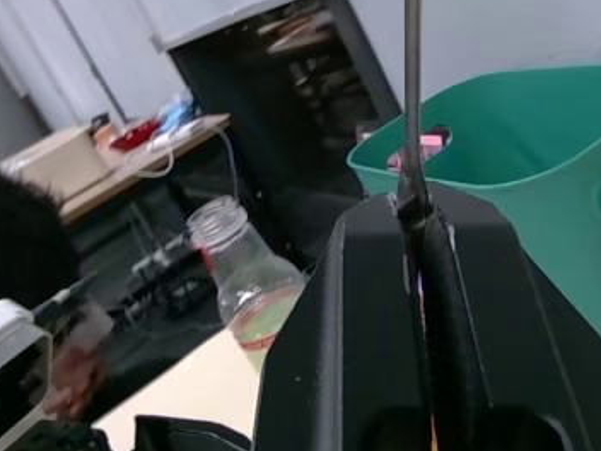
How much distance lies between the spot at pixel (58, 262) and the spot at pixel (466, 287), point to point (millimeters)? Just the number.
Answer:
927
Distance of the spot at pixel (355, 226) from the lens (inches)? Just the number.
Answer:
3.0
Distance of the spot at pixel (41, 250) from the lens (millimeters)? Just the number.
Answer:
911
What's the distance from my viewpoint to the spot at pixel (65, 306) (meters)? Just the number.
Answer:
0.341
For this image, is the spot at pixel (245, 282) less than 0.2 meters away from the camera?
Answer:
no
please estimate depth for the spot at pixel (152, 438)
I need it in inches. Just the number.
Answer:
12.9
